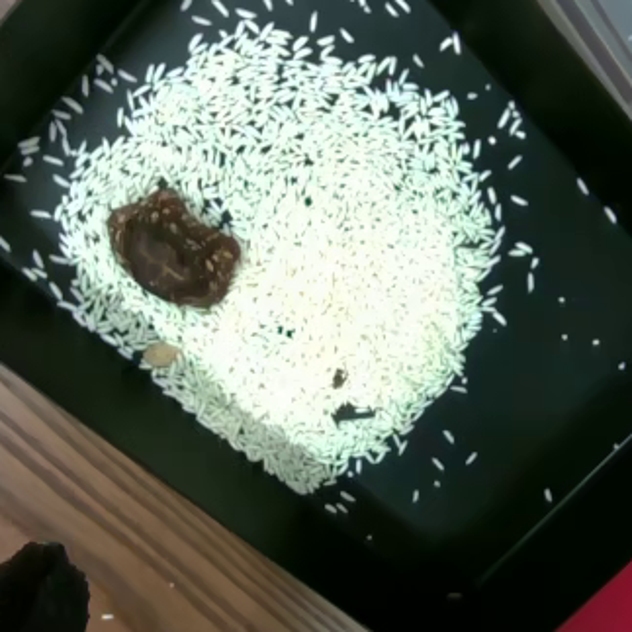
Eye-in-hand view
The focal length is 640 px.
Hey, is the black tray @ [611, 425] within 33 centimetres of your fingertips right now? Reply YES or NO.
YES
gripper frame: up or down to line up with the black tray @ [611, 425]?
down
